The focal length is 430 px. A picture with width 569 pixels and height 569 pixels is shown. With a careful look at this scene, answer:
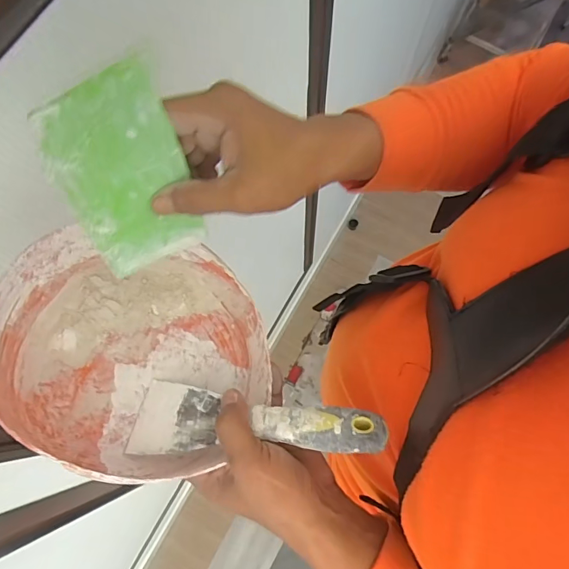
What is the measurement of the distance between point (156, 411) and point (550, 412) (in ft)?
0.883

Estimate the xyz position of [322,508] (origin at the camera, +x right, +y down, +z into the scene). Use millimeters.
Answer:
(26, 157, 301)

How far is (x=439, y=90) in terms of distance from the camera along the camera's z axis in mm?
336

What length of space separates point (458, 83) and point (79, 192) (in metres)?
0.296

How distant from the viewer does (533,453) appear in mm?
189

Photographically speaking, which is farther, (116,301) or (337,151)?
(116,301)

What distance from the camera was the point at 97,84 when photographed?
0.717ft

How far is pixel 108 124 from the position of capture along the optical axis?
9.33 inches

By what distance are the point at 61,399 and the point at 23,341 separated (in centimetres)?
5.8

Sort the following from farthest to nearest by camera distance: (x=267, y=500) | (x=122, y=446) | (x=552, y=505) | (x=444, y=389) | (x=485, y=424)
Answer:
1. (x=122, y=446)
2. (x=267, y=500)
3. (x=444, y=389)
4. (x=485, y=424)
5. (x=552, y=505)

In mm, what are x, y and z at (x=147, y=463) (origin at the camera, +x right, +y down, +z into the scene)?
(-104, 136, 326)

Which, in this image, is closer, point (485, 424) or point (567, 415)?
point (567, 415)

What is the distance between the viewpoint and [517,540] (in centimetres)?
18.9

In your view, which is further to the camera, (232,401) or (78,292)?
(78,292)

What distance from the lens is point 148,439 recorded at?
0.325 metres

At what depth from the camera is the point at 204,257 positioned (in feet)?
1.269

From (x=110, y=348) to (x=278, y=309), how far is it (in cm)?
195.3

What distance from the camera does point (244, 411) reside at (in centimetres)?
31.5

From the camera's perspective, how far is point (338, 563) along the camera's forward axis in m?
0.291

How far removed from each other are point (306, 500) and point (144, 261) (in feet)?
0.692

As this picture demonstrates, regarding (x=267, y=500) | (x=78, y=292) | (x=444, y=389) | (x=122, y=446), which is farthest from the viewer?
(x=78, y=292)

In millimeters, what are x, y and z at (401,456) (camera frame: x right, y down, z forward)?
(83, 123, 306)

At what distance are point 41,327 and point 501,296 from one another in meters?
0.340
